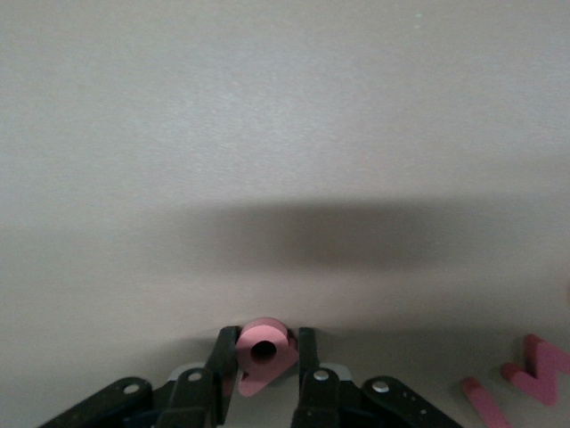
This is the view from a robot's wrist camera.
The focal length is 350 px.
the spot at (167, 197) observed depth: 15.2 cm
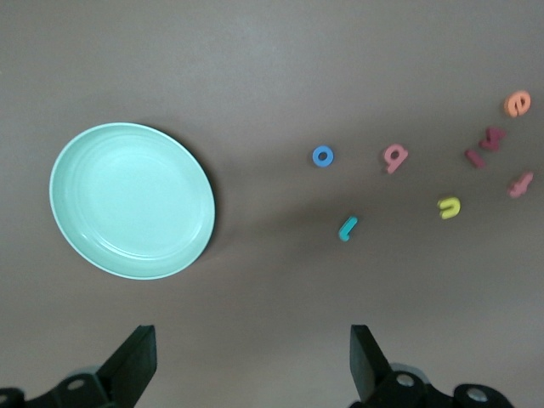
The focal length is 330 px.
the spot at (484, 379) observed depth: 50.9 cm
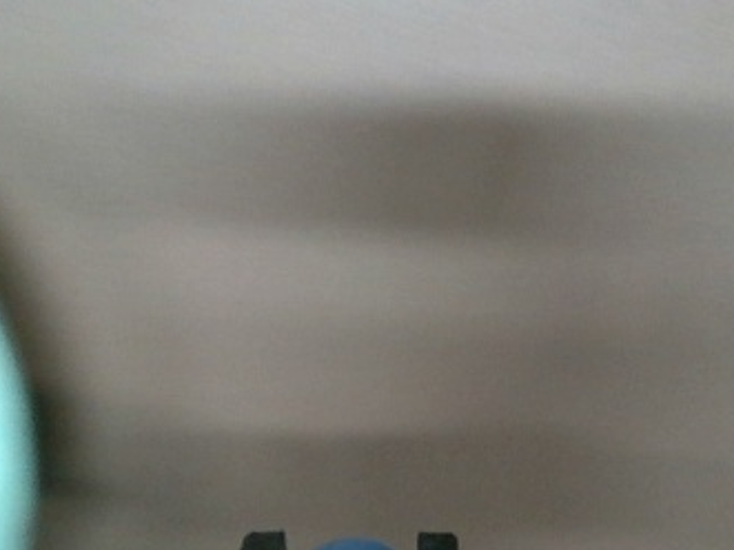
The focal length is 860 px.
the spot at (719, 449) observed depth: 21.4 cm
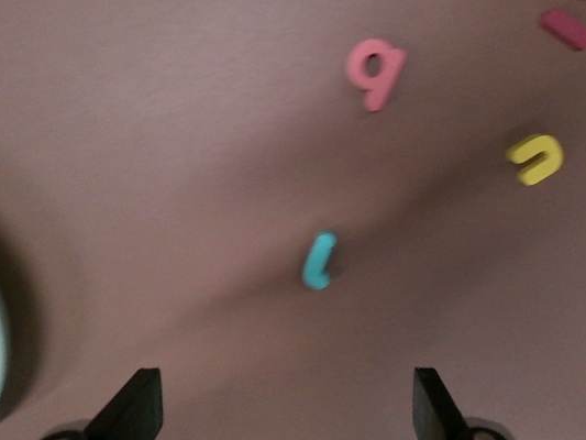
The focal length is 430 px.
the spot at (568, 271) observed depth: 24.9 cm
